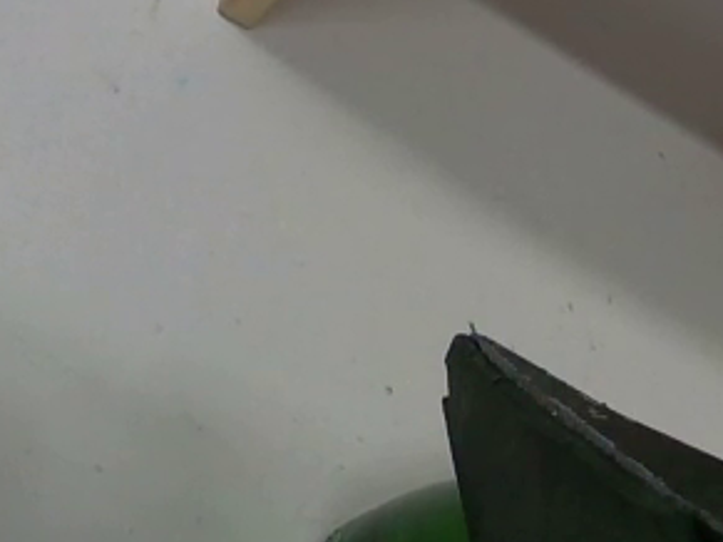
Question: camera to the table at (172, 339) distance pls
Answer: 302 millimeters

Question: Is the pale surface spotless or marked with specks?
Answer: Marked with small specks

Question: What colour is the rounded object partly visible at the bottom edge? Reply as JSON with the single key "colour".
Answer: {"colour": "green"}

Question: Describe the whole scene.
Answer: A pale, mostly bare surface with small dark specks fills the view, and a broad shadow crosses the upper right. A dark, pointed piece that is probably part of the gripper comes in from the lower right, with part of a rounded green object beside it. The end of a light tan, wood-coloured piece shows at the top edge.

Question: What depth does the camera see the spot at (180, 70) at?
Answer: 340 millimeters

